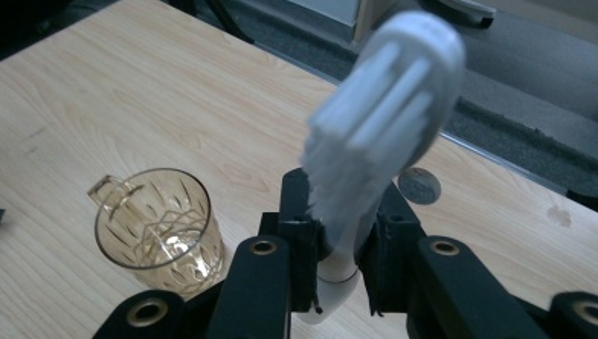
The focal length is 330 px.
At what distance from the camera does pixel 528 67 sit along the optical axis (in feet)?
4.68

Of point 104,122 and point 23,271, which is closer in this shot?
point 23,271

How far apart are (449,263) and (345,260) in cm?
3.0

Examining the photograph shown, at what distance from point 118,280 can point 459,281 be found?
0.32 meters

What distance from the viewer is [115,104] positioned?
0.41m

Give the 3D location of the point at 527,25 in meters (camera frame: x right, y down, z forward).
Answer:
(1.119, -0.707, 1.605)

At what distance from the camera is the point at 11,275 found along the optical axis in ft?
0.97

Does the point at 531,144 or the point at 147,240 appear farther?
the point at 531,144

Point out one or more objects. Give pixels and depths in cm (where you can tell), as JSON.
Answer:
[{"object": "mug", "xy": [157, 226], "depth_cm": 29.6}, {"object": "stick", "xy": [379, 121]}, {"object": "small round grey disc", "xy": [420, 187], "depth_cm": 36.8}]

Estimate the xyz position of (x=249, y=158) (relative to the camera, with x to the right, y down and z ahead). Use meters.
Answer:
(-0.056, -0.013, 0.378)

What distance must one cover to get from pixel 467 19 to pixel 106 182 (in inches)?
71.98

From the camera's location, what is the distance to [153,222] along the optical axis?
0.29 m

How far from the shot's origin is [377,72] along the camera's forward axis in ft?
0.20

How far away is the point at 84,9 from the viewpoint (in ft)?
4.80

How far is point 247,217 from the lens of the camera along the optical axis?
0.34m

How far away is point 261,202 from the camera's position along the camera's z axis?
1.140ft

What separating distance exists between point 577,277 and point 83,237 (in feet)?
1.58

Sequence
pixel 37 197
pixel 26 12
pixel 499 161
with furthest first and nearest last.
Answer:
pixel 26 12 → pixel 499 161 → pixel 37 197
